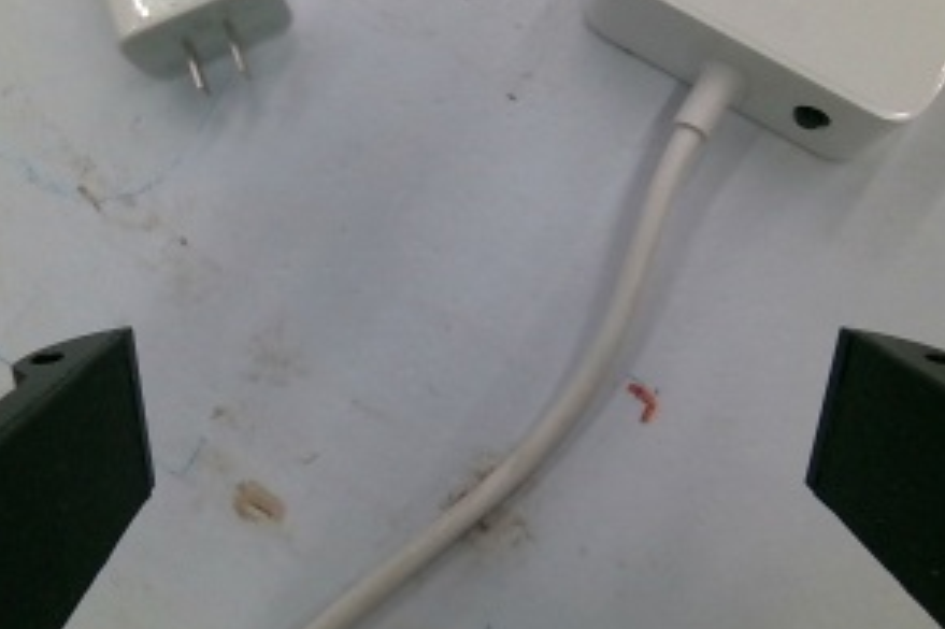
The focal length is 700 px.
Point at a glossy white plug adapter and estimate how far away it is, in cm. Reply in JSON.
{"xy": [195, 8], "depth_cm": 18.3}
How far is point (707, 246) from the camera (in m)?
0.19
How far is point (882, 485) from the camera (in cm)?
8.7
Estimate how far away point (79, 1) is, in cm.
21.7
